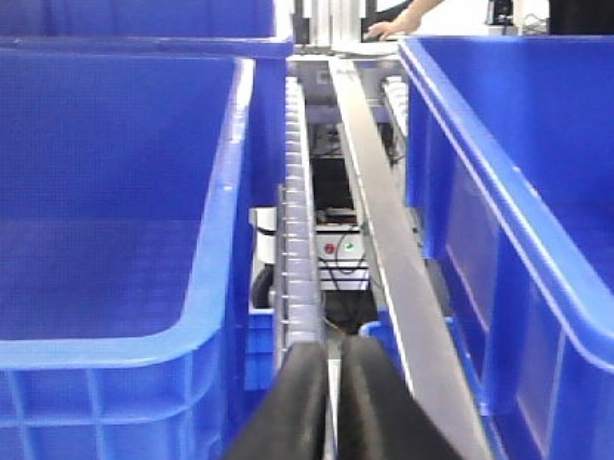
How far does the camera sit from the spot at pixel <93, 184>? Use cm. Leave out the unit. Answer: 67.4
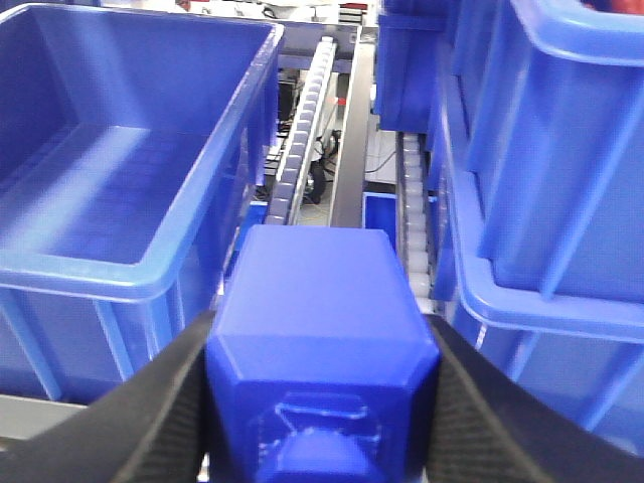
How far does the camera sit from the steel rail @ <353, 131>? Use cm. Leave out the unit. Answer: 75.8
